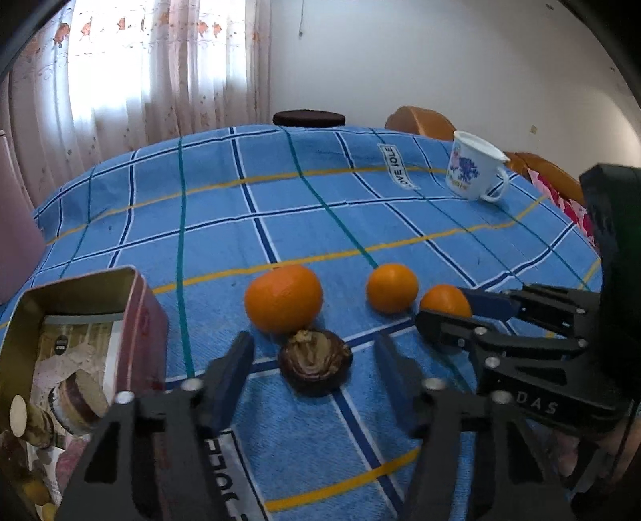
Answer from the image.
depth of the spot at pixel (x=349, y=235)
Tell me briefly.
Along the camera's viewing axis, the spot at pixel (x=349, y=235) is 22.5 centimeters out.
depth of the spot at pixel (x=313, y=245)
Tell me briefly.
Along the camera's viewing axis, the spot at pixel (x=313, y=245) is 21.1 centimeters out.
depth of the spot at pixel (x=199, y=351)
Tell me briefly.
Along the camera's viewing axis, the spot at pixel (x=199, y=351) is 13.4 centimeters out.
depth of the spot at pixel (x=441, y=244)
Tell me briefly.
Along the camera's viewing axis, the spot at pixel (x=441, y=244) is 22.4 centimeters out.
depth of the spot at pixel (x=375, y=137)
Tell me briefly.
Along the camera's viewing axis, the spot at pixel (x=375, y=137) is 34.0 centimeters out.
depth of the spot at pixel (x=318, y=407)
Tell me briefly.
Along the camera's viewing axis, the spot at pixel (x=318, y=407) is 11.7 centimeters out.
